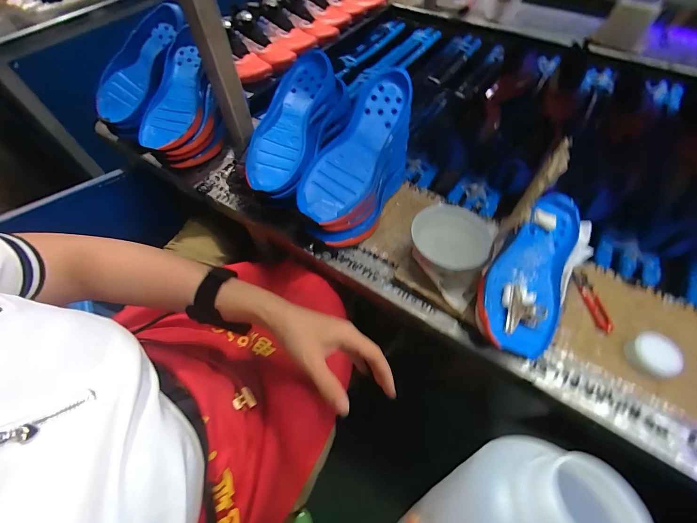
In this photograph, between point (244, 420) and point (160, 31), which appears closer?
point (244, 420)

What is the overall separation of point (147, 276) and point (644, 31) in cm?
130.3

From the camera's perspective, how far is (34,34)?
47.23 inches

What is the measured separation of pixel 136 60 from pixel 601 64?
121.3 centimetres

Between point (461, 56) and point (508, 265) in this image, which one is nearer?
point (508, 265)

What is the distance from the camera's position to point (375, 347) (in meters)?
0.322

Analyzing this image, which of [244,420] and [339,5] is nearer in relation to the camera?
[244,420]

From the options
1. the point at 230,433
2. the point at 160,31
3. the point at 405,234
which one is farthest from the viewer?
the point at 160,31

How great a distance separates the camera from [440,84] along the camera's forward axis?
841mm

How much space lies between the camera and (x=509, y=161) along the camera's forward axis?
0.592 metres

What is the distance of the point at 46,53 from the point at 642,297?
2.079 metres

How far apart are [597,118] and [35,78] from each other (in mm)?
2072

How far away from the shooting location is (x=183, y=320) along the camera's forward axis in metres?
0.485

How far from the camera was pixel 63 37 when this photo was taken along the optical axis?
1207mm

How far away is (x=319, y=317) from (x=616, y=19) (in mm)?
1190

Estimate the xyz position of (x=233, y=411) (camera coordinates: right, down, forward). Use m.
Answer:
(-0.131, 0.171, 0.341)

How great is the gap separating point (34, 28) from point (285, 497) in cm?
185.7

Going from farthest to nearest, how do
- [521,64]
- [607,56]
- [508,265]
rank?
[607,56]
[521,64]
[508,265]

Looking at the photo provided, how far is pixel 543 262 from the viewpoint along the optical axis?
404mm

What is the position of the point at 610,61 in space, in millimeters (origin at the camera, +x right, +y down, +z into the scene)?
(754, -575, 858)

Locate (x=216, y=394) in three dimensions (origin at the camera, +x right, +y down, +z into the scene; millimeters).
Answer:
(-151, 152, 342)

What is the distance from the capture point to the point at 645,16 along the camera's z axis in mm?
804

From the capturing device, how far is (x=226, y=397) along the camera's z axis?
345 mm
